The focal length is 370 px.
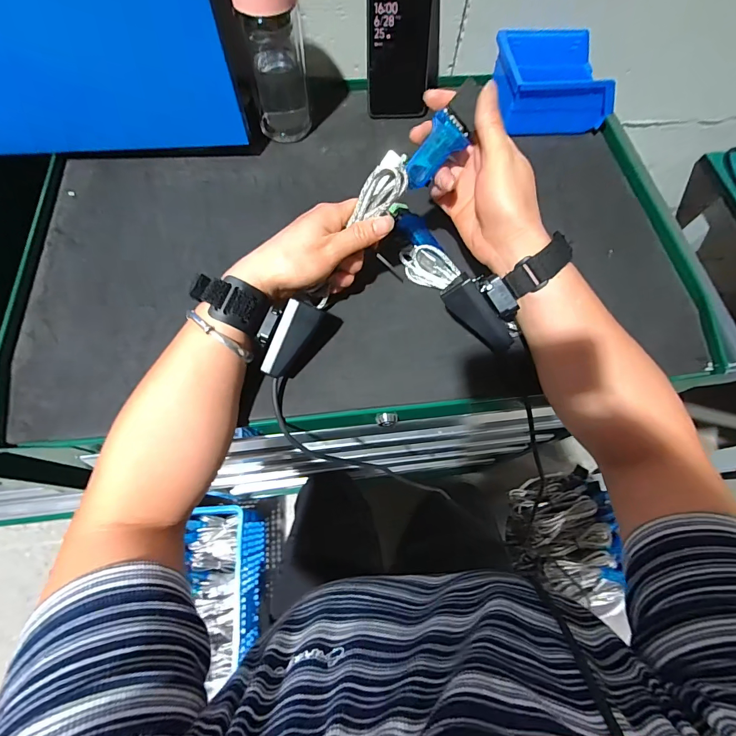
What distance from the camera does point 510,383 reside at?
354mm

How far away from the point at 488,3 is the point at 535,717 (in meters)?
0.692

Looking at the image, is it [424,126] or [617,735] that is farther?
[424,126]

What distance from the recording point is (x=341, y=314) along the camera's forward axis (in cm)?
37.6

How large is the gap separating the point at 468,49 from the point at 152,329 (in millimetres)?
547

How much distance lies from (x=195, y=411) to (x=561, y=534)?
0.792m

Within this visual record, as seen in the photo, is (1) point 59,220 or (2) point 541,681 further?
(1) point 59,220

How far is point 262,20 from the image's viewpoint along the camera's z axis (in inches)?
14.86

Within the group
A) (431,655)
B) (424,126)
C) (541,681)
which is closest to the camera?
(541,681)

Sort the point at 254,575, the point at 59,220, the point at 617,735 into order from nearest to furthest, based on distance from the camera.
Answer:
the point at 617,735
the point at 59,220
the point at 254,575

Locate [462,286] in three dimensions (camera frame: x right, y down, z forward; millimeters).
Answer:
(77, -67, 304)

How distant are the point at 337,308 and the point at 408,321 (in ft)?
0.241

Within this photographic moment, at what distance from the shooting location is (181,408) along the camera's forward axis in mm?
270

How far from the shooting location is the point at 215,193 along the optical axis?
434mm

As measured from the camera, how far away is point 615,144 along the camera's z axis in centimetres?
49.0

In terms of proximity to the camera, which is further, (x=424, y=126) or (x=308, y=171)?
(x=308, y=171)

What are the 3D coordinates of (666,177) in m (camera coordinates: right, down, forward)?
(0.633, -0.404, 0.787)

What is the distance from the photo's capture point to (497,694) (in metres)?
0.190

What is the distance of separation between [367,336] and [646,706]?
0.310 meters

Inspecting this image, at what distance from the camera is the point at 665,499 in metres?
0.281

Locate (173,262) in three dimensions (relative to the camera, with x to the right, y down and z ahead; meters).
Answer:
(-0.203, -0.110, 0.388)

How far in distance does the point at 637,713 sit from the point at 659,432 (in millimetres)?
179

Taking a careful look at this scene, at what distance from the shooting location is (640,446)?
0.291 metres
